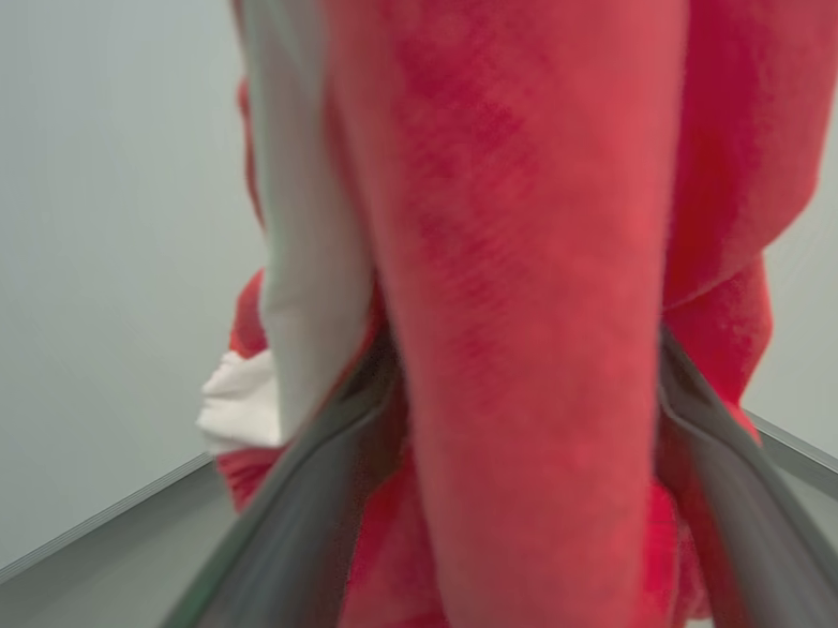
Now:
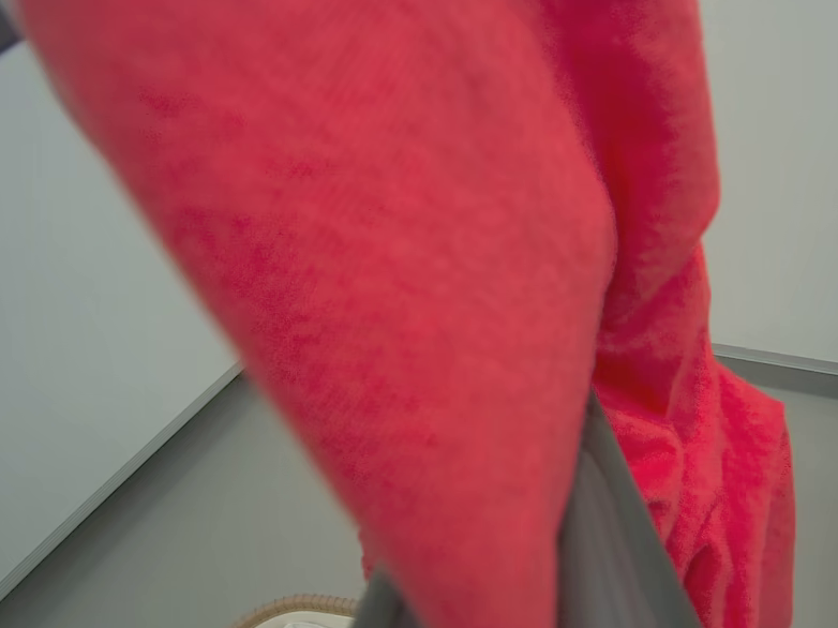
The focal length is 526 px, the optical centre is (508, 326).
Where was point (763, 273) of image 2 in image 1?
out of view
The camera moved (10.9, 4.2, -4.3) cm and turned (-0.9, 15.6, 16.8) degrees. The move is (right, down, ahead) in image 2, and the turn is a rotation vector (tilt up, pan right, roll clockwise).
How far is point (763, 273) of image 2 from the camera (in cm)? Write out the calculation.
Match in image 1: out of view, so can't triangulate
Estimated depth ~ 64.2 cm
